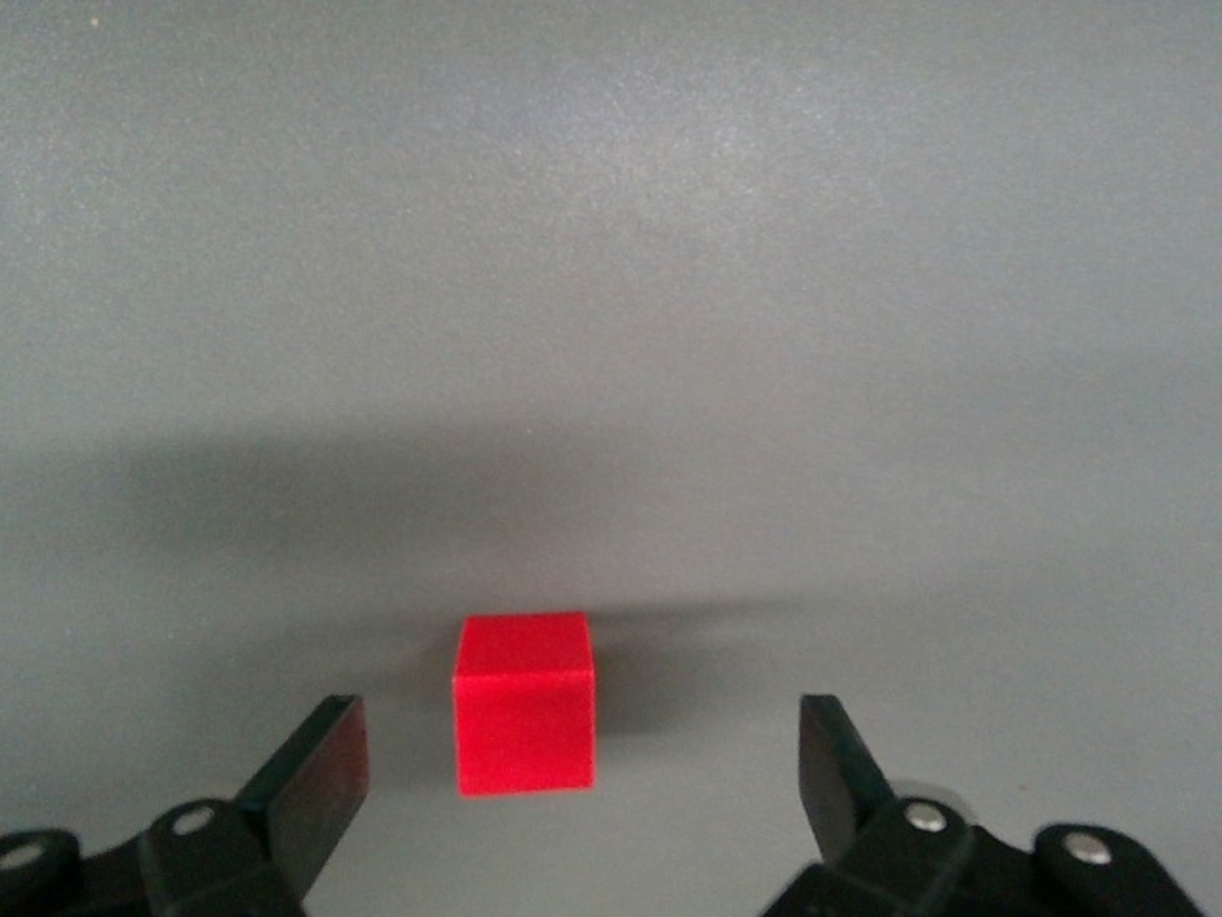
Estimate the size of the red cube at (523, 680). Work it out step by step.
Physical size ≈ 4.7 cm
Endpoints: (520, 614), (529, 789)
Apparent size = √((529 − 520)² + (789 − 614)²) = 175 px
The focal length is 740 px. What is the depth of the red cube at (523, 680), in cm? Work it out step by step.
Depth = focal length × physical size / apparent size = 740 × 4.7 / 175 = 19.9 cm
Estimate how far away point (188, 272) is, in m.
0.19
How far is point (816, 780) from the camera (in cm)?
13.5
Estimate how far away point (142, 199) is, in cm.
18.3
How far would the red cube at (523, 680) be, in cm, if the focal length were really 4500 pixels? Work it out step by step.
Depth = focal length × physical size / apparent size = 4500 × 4.7 / 175 = 120.9 cm
